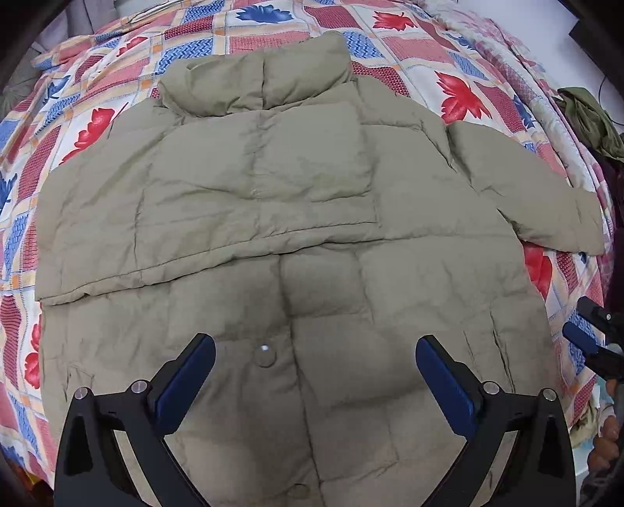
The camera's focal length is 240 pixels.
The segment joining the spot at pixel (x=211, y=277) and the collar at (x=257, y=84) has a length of 202 mm.
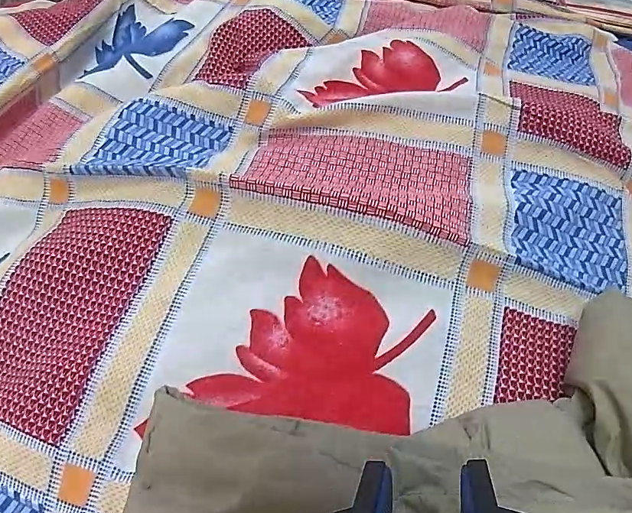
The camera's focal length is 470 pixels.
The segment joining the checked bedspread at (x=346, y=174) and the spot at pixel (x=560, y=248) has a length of 152 mm.
